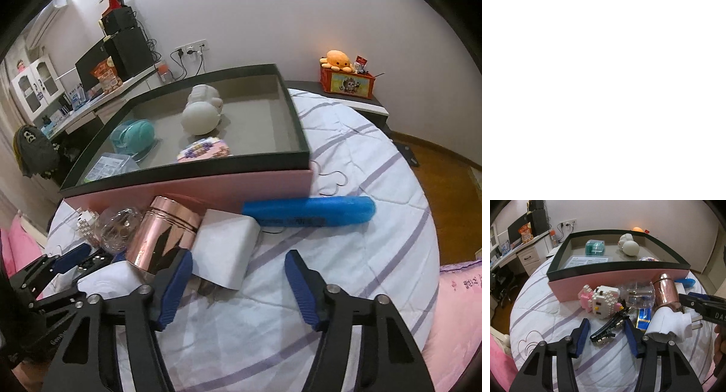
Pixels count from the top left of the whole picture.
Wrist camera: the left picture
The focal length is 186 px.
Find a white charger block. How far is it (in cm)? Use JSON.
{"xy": [228, 252], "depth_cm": 11.8}
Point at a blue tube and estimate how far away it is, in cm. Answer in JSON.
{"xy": [310, 209], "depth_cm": 12.3}
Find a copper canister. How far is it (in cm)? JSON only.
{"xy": [164, 235], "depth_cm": 11.5}
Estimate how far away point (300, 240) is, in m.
0.131
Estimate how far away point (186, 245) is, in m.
0.121
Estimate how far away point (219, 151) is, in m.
0.158
